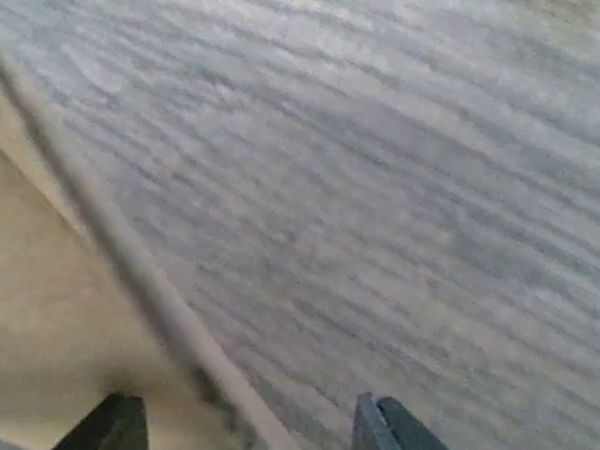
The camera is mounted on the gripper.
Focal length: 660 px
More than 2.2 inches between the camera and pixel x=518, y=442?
Yes.
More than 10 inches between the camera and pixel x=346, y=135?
No.
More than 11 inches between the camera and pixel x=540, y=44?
No.
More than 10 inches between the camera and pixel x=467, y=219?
No.
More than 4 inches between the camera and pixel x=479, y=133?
Yes.
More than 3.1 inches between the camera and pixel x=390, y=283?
Yes.
